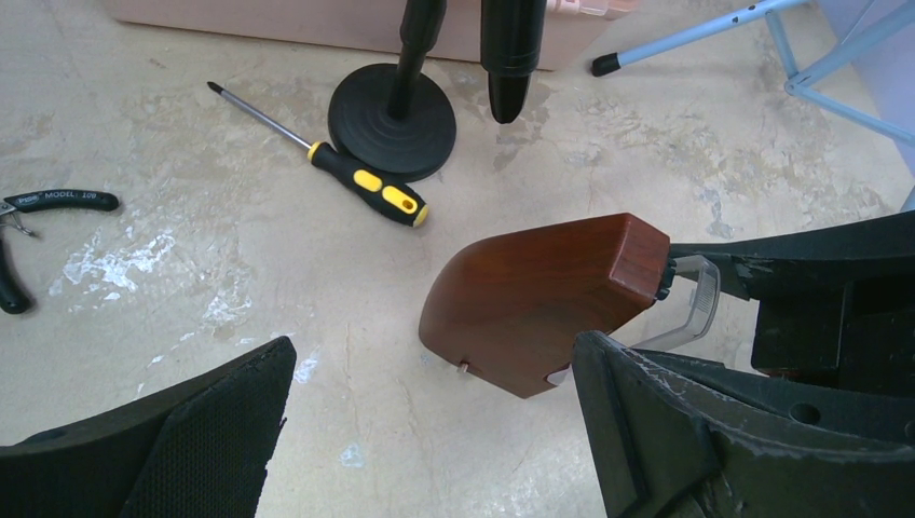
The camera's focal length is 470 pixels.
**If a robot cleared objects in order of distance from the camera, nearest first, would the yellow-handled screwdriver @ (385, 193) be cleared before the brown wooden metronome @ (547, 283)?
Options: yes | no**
no

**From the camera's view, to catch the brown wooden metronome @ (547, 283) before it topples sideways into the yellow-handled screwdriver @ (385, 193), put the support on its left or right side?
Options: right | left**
left

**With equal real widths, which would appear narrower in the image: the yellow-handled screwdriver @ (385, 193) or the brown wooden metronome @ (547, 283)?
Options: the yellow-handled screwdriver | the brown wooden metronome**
the yellow-handled screwdriver

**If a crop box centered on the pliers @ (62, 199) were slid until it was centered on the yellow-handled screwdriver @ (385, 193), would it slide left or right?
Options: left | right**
right

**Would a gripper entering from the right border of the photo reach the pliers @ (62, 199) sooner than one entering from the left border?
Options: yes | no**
no

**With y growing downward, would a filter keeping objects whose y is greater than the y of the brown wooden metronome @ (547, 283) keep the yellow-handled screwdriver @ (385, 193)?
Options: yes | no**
no

